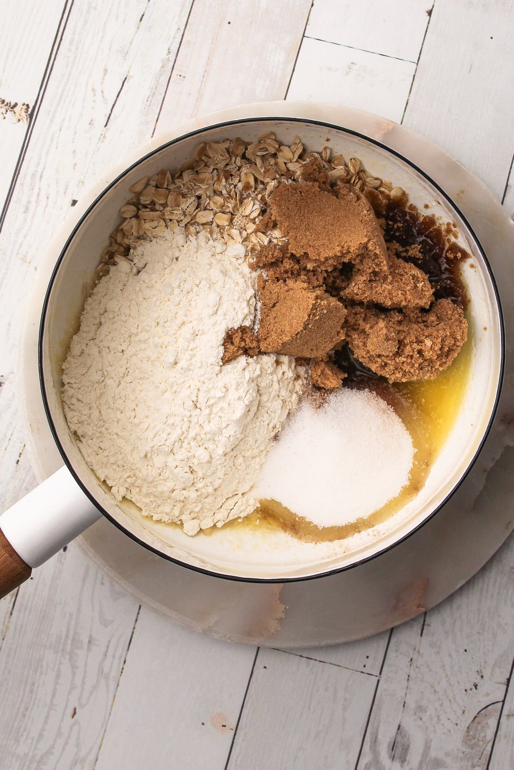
The distance from the camera to the black rim trim is 31 centimetres.
The camera depth at pixel <488, 166> is 36 centimetres.
The straight-line distance between the pile of flour seen at <176, 383> and pixel <488, 166> is 19 centimetres.
The pile of flour seen at <176, 383> appears at a camera distance of 32 centimetres.
